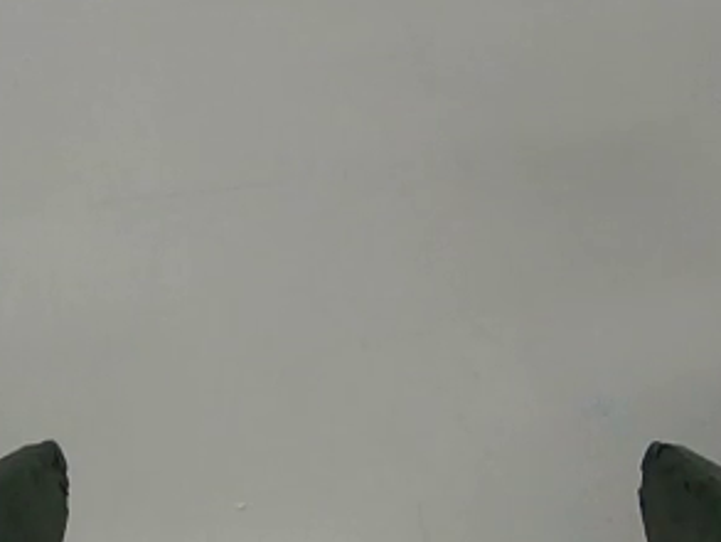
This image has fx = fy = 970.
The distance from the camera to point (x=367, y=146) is 47.8 cm.
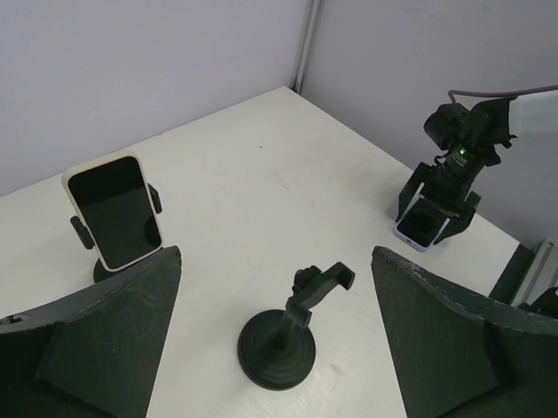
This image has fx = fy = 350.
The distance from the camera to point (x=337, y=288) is 58.2 cm.
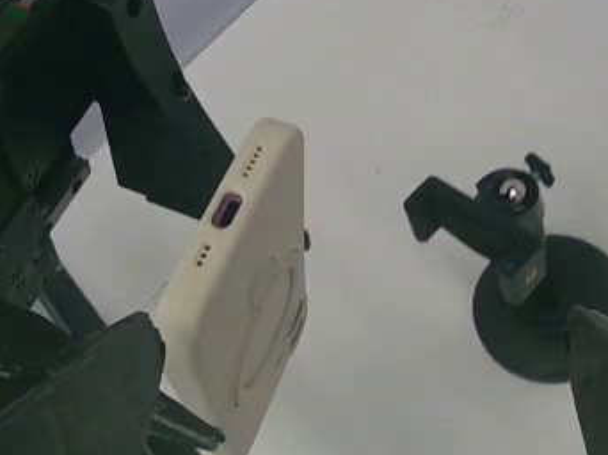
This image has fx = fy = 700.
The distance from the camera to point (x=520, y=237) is 31.8 cm.
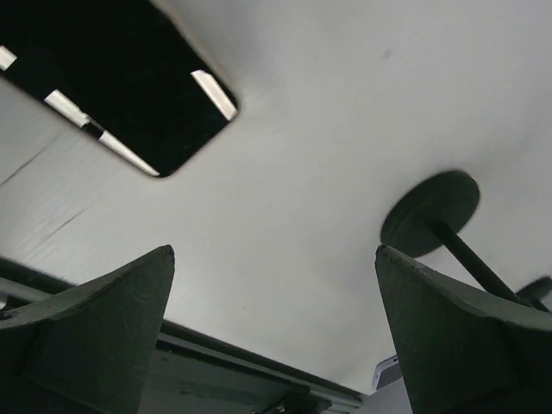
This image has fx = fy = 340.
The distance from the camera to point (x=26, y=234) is 20.8 cm.
